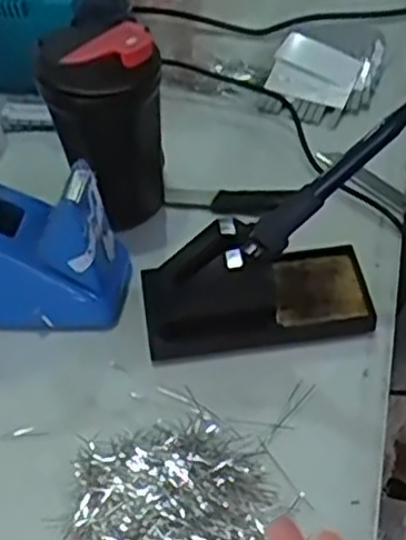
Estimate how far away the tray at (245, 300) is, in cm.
53.2
